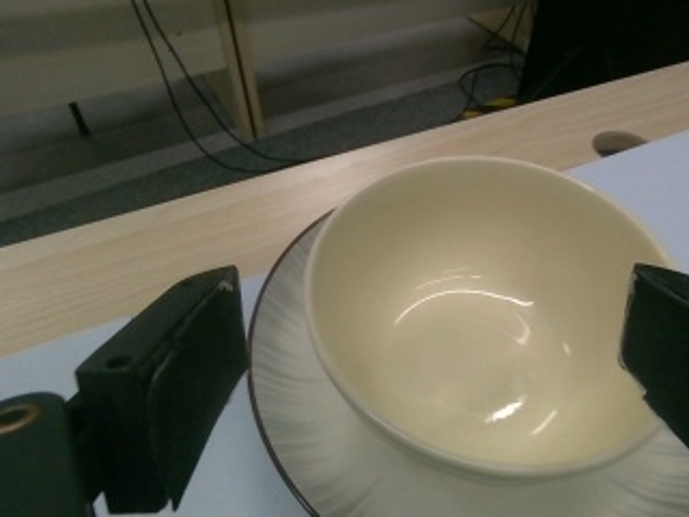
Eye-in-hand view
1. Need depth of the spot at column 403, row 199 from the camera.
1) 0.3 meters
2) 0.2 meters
2
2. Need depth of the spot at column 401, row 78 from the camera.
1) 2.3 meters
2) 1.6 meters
2
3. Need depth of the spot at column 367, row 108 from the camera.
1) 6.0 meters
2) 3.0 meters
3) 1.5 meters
3
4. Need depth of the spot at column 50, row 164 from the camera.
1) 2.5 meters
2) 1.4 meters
2
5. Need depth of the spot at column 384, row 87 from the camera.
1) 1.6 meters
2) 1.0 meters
1
